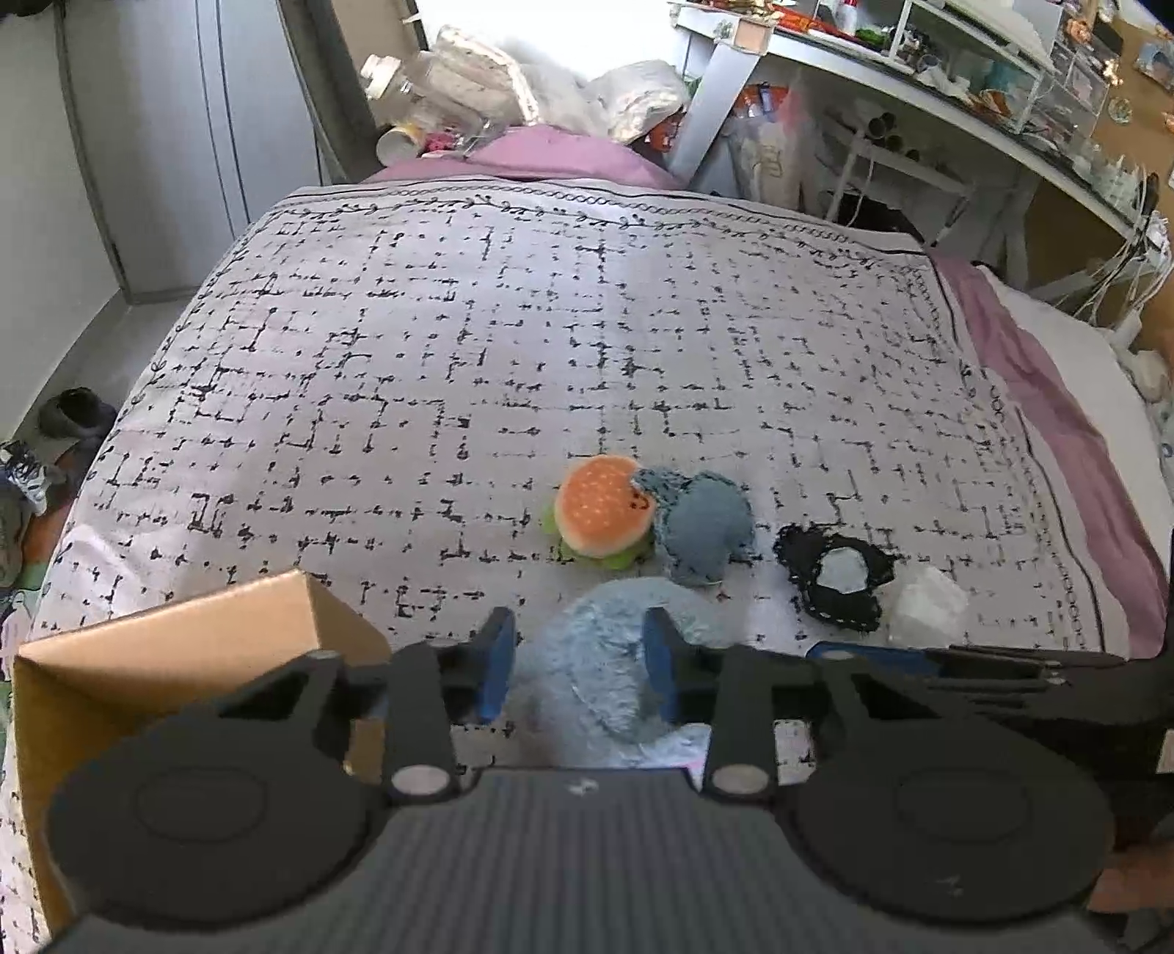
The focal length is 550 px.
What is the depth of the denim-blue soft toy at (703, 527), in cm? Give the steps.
Actual size ~ 5.7 cm
Opposite edges: (684, 474), (722, 578)
Size in the image = sqrt((722 - 684)**2 + (578 - 474)**2) = 111 px
Depth = focal length * actual size / size in the image = 550 * 5.7 / 111 = 28.2 cm
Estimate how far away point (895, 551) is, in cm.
28.8
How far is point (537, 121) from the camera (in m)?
0.61
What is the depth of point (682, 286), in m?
0.43
